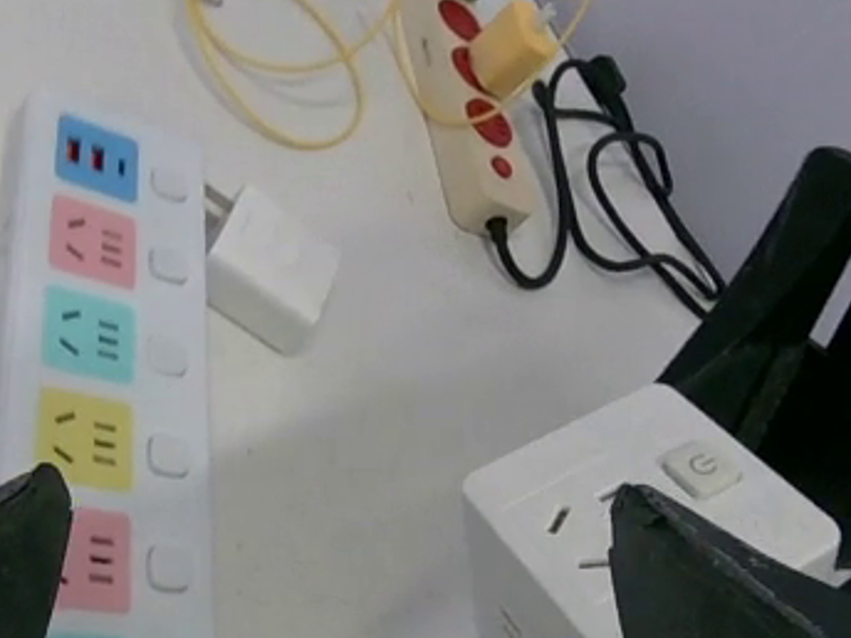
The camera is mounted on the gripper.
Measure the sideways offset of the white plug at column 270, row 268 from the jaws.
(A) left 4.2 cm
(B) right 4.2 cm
A

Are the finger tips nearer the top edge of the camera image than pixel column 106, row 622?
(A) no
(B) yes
B

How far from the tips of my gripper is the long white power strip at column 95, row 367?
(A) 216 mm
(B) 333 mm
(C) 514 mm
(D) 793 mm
A

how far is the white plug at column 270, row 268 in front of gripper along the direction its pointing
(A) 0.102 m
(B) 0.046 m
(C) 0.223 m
C

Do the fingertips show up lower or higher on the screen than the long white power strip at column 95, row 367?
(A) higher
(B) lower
B

